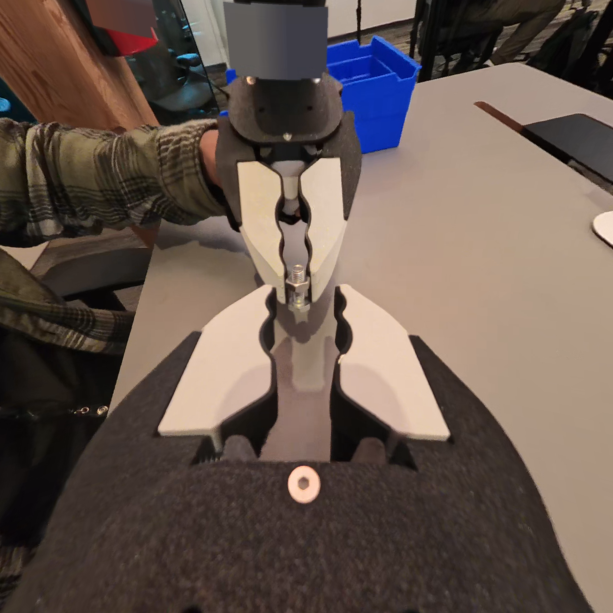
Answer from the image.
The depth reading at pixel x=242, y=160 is sixteen centimetres.
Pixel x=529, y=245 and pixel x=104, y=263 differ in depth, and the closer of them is pixel x=529, y=245.
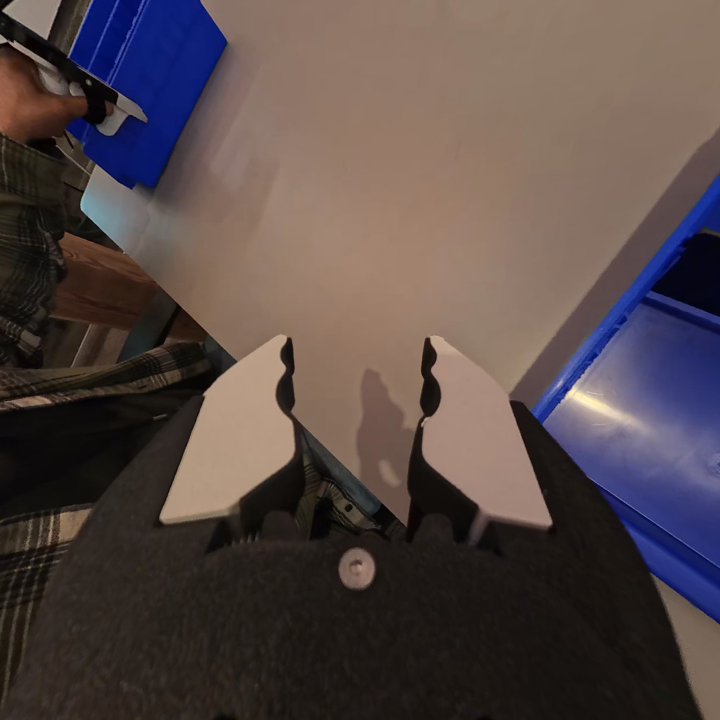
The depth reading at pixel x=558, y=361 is twenty-three centimetres.
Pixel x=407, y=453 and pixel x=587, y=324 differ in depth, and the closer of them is pixel x=587, y=324.
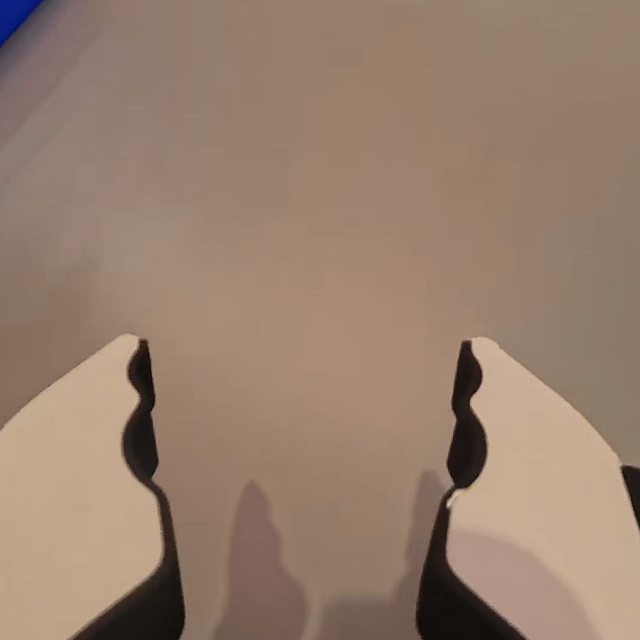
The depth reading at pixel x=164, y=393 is thirty-two centimetres.
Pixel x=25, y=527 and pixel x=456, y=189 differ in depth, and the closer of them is pixel x=25, y=527.
